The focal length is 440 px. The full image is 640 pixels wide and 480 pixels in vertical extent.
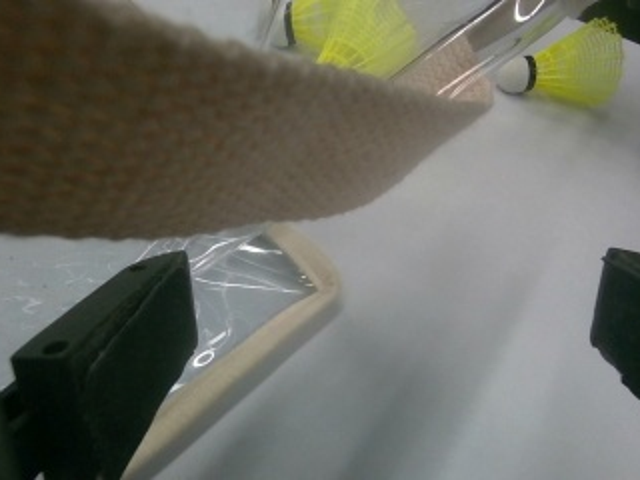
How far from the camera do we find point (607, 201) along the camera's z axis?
0.254 meters

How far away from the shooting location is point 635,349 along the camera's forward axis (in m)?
0.077

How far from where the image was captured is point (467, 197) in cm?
23.3

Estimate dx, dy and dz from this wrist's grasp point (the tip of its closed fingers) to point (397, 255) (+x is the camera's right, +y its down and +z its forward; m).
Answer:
(0.018, -0.001, 0.084)

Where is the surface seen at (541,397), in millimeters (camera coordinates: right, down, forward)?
(84, 60, 159)

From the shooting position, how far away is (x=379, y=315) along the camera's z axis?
173 mm

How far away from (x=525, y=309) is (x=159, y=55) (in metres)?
0.192

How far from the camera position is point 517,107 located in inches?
12.34

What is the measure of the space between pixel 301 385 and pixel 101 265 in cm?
8.6

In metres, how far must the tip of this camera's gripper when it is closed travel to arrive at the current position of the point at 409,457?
0.068

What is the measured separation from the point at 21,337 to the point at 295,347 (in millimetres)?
87

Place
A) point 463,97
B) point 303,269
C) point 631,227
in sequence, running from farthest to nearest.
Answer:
1. point 631,227
2. point 303,269
3. point 463,97

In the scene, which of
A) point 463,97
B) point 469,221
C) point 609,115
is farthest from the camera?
point 609,115

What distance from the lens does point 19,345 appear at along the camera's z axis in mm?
142

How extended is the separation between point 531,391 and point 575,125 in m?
0.237

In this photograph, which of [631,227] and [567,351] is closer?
[567,351]

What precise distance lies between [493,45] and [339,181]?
78mm

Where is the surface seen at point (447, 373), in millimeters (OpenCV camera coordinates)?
(48, 50, 160)

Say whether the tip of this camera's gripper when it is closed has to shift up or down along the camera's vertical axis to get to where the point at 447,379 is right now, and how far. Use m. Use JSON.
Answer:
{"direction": "down", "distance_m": 0.044}

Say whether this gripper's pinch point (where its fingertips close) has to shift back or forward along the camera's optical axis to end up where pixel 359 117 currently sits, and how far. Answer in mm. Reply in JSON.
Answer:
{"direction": "back", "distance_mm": 63}

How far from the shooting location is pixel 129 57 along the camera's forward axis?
0.093 ft

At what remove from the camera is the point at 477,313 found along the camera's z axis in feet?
0.594

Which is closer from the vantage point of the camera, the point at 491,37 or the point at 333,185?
the point at 333,185

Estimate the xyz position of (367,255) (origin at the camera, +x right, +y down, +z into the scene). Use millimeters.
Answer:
(21, 7, 193)

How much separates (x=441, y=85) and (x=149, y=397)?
0.096 m

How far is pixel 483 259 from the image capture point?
20.3 centimetres

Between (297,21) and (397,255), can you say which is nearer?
(397,255)
